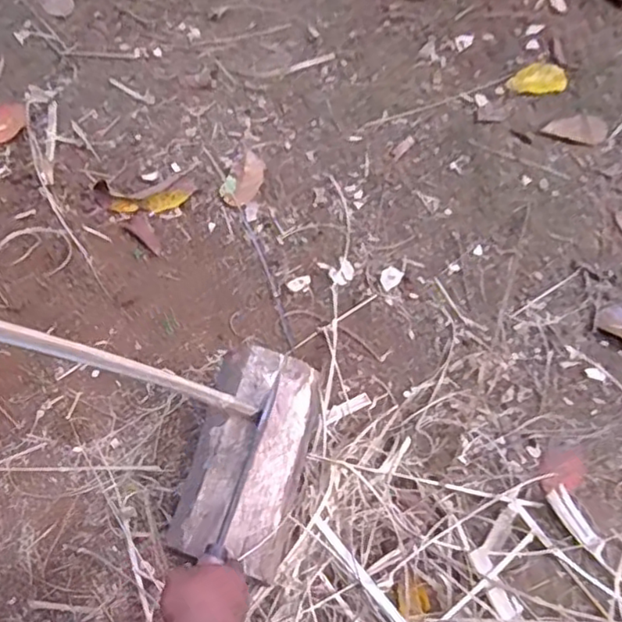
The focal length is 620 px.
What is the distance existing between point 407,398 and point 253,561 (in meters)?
0.366

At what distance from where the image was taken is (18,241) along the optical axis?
0.902 meters

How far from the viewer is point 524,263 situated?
1.079 m

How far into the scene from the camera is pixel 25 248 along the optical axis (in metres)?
0.897

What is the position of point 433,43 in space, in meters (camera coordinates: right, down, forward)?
(0.198, -0.451, 1.317)

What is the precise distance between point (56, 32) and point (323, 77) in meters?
0.473

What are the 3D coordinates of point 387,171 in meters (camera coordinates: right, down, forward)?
(0.112, -0.209, 1.136)

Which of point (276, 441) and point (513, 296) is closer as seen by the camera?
point (276, 441)

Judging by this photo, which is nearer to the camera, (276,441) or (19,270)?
(276,441)

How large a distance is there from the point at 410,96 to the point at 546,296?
1.426ft

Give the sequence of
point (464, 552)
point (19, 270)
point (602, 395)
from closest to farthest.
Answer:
point (464, 552) < point (19, 270) < point (602, 395)

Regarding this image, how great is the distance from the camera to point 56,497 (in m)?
0.729

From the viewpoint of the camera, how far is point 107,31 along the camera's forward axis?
3.922 feet

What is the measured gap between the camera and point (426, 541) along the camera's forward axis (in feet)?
2.504

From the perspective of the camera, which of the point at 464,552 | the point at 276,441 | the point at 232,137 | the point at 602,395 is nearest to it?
the point at 276,441

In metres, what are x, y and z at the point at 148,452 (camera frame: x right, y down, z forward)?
(-0.215, 0.187, 0.789)

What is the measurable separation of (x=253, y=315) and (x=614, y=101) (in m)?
0.774

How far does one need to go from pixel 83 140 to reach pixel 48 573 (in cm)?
69.7

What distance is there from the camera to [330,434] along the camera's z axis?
0.844 m

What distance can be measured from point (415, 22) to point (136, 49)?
0.509m

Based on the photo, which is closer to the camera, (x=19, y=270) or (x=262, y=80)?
(x=19, y=270)

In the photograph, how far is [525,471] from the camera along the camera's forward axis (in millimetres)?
873

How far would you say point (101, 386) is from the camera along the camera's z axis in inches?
32.41
